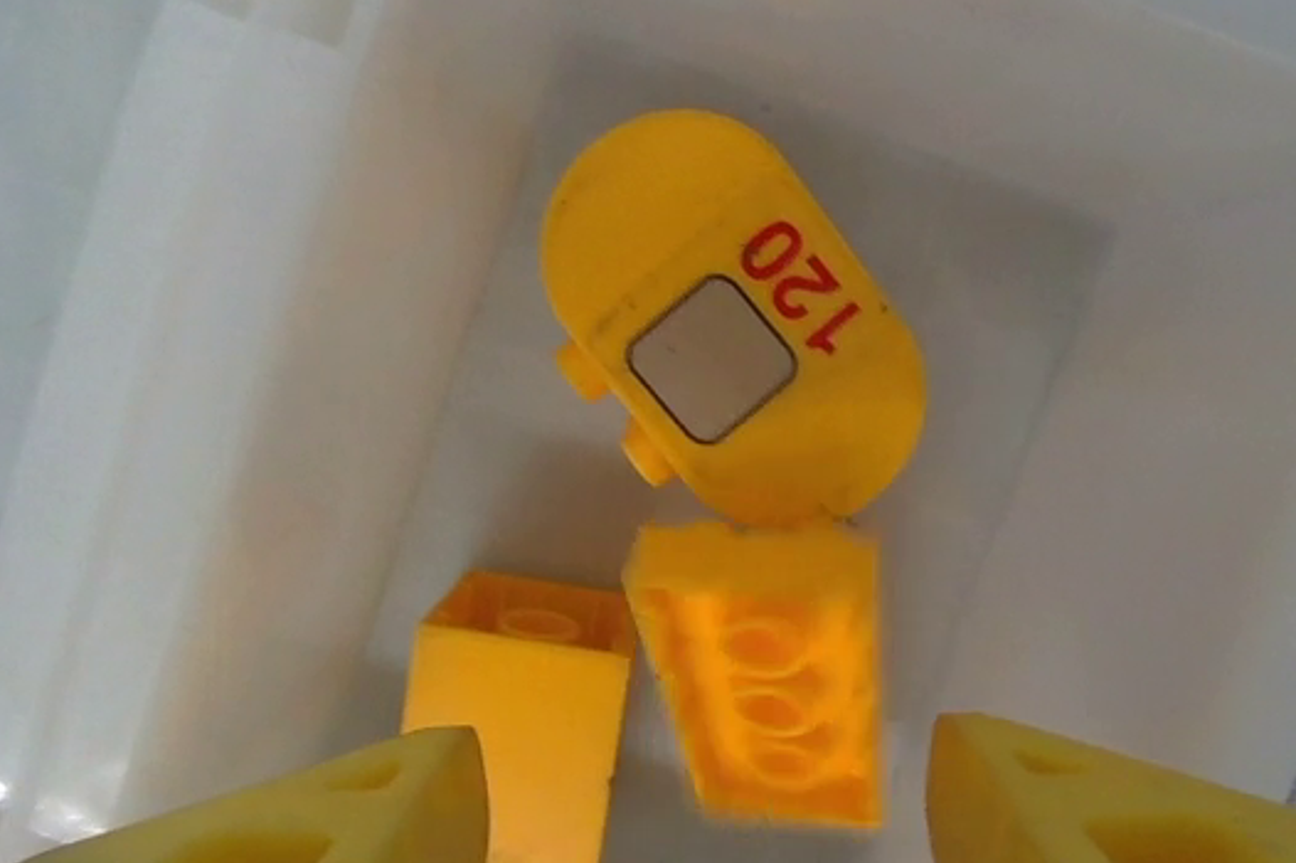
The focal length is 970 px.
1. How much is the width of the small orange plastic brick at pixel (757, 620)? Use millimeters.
roughly 30 millimetres
